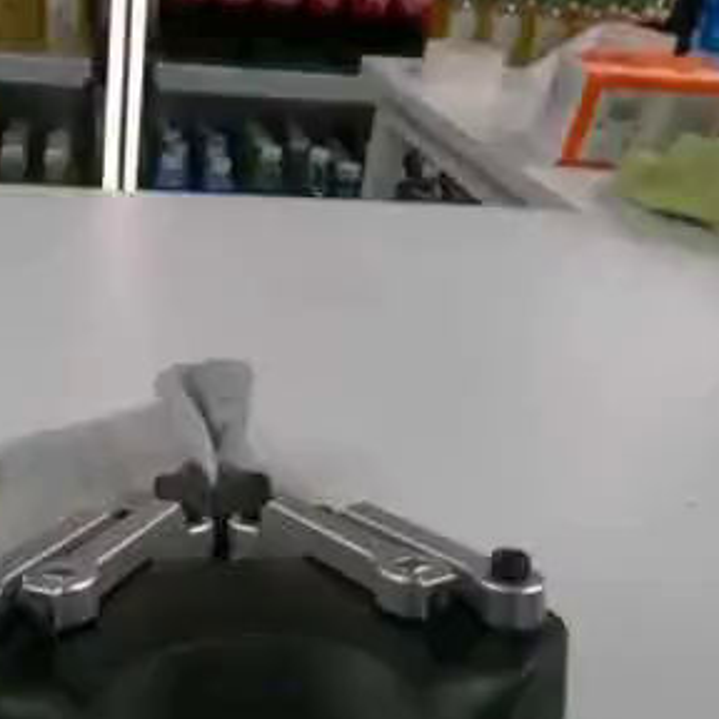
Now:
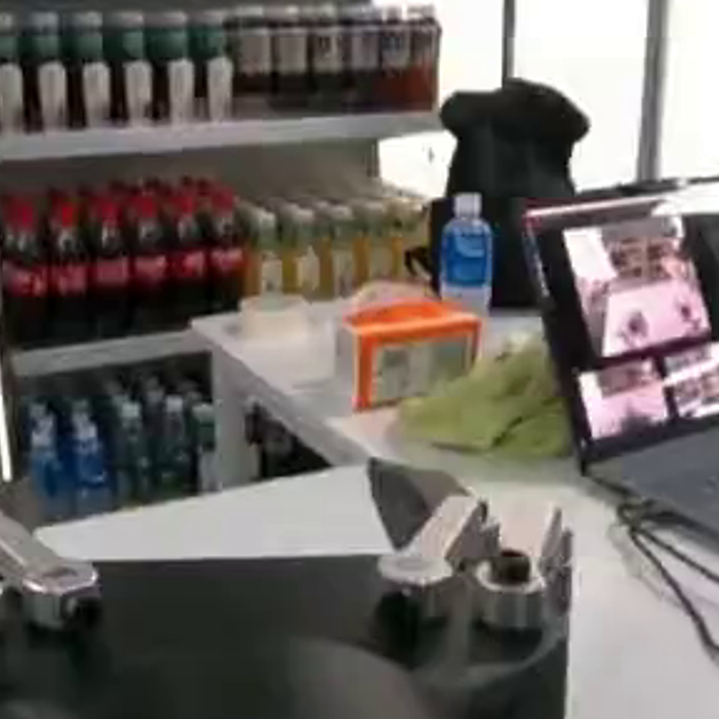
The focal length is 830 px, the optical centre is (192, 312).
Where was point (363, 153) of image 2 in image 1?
out of view
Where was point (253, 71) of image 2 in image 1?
out of view
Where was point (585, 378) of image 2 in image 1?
out of view
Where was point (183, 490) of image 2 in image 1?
hidden
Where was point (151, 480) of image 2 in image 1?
hidden
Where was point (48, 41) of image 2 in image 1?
out of view
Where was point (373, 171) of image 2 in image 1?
out of view
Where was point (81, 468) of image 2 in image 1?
hidden
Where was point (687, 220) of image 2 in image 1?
out of view
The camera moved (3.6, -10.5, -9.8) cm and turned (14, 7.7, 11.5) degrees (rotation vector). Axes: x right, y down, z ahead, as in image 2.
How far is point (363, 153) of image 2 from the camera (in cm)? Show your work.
In image 1: out of view, so can't triangulate
Depth by eye ~ 192.5 cm
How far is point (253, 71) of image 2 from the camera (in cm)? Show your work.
In image 1: out of view, so can't triangulate
Depth by eye ~ 147.2 cm
